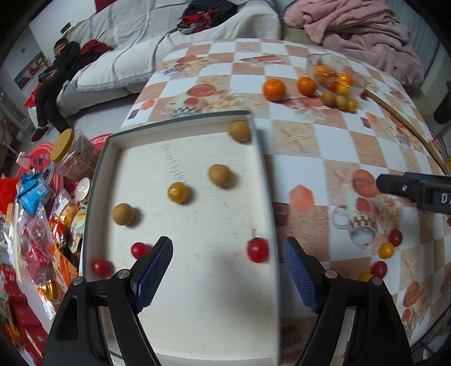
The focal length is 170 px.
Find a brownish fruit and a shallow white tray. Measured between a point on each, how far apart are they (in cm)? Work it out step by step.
Brownish fruit: at (238, 130), depth ≈ 19.9 cm
Shallow white tray: at (213, 309), depth ≈ 14.4 cm
Offset across the image ≈ 19.3 cm
Depth offset = 19.9 - 14.4 = 5.5 cm
Straight-line distance = √(offset across the image² + depth offset²) = √(19.3² + 5.5²) = 20.1 cm
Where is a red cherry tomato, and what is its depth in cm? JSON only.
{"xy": [257, 247], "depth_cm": 14.9}
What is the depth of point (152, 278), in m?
0.078
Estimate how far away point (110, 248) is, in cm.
17.4
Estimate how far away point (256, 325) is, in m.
0.135
